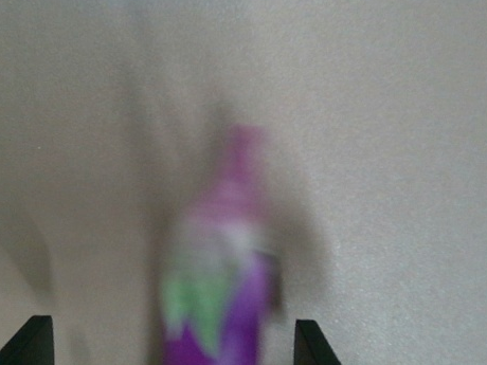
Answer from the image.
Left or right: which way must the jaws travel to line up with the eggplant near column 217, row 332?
Right

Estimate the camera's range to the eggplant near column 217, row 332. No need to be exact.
15 cm

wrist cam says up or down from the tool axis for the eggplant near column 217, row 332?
Up

